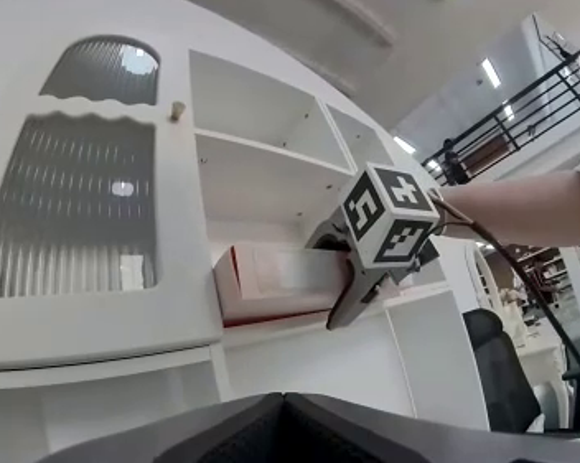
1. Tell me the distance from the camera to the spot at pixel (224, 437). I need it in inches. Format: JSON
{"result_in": 2.4}
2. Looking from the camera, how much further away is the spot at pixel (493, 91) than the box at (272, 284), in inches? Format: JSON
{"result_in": 156.0}
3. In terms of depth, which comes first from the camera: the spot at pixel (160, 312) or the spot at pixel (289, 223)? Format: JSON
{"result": "spot at pixel (160, 312)"}
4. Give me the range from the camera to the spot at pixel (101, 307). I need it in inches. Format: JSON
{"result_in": 7.1}
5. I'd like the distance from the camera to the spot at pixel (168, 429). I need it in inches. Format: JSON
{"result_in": 2.5}
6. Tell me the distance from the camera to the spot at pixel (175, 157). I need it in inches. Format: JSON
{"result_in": 12.2}
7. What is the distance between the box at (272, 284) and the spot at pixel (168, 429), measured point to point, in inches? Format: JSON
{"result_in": 7.3}
